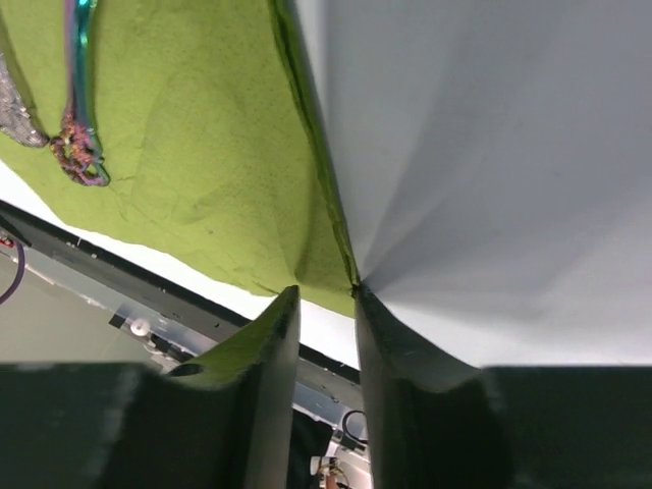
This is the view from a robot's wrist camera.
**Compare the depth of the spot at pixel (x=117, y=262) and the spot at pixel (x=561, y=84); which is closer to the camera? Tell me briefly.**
the spot at pixel (x=561, y=84)

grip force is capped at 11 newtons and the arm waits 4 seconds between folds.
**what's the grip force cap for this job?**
the grip force is capped at 11 newtons.

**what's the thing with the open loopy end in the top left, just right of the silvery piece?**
a shiny, multicolored metal utensil handle

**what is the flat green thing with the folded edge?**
it looks like a folded green napkin or cloth.

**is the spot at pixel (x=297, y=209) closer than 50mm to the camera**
No

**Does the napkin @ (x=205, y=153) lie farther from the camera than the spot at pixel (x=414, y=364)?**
Yes

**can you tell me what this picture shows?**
a gripper's two dark fingers are at the edge of a folded green napkin on a white surface, with shiny ornate metal pieces lying on the napkin and some hardware and wires below.

